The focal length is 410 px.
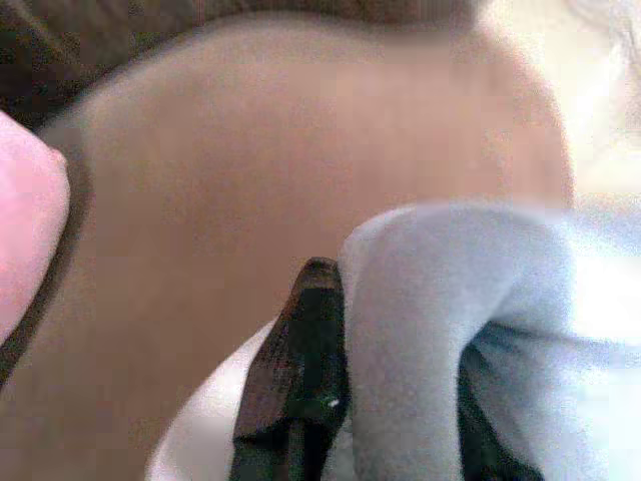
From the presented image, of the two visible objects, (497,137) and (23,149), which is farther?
(497,137)

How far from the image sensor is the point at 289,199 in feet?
1.12

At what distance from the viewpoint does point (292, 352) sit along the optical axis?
0.06 m

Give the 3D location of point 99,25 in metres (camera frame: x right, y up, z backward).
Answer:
(-0.229, 0.221, -0.419)

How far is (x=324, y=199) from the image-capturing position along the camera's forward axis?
0.34 metres

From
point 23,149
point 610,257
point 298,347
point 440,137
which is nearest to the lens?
point 298,347

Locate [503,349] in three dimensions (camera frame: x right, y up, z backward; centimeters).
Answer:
(3.2, -1.9, -7.2)

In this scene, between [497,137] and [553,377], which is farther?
[497,137]

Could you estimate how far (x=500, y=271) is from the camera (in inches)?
2.57

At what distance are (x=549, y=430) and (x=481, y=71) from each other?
403 millimetres

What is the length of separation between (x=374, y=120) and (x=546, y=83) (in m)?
0.18

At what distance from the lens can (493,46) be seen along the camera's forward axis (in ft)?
1.38

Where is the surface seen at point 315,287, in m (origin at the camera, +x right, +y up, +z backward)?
(-0.001, -0.008, -0.071)

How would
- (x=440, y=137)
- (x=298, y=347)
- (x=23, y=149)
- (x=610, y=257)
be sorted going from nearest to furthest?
1. (x=298, y=347)
2. (x=610, y=257)
3. (x=23, y=149)
4. (x=440, y=137)

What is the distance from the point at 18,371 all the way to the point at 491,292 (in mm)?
362

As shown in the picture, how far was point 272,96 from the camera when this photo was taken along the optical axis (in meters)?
0.40

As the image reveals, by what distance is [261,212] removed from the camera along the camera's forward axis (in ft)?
1.11

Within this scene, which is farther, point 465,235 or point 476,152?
point 476,152

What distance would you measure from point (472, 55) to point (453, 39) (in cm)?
3.0

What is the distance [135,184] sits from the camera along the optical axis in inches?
14.33

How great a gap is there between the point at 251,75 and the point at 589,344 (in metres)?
0.41

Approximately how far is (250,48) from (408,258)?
0.44 m

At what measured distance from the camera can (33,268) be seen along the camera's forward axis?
0.992 ft
